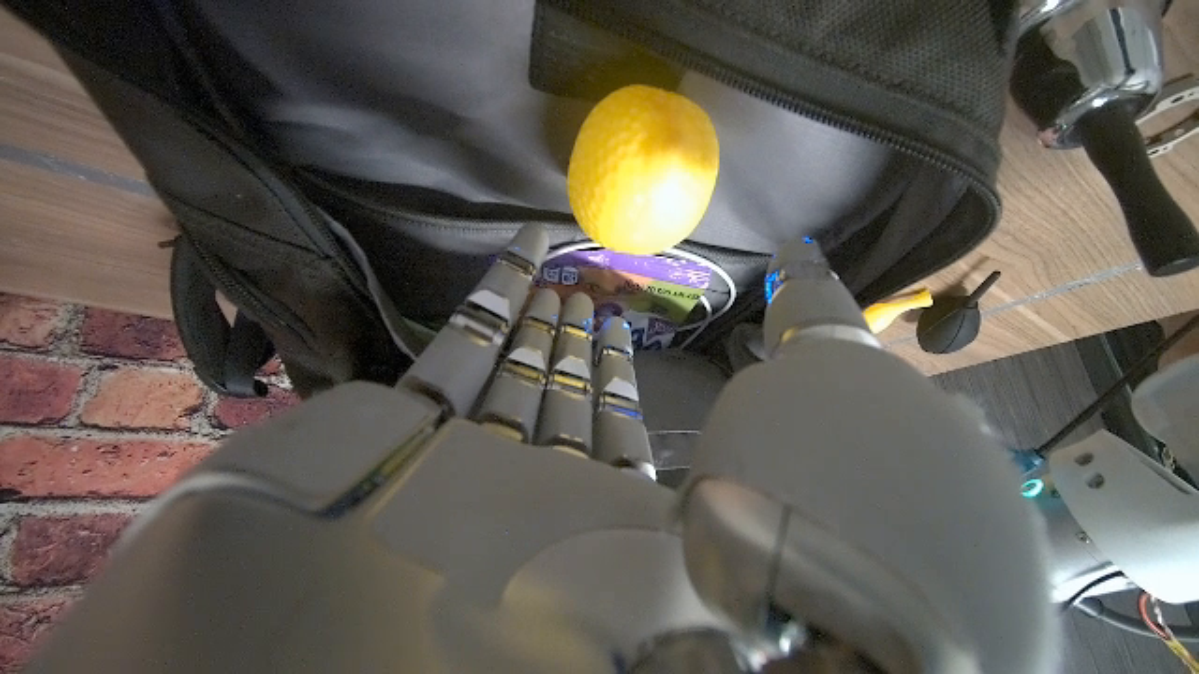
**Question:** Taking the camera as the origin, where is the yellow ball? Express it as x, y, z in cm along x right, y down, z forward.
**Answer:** (1.4, -6.4, 14.2)

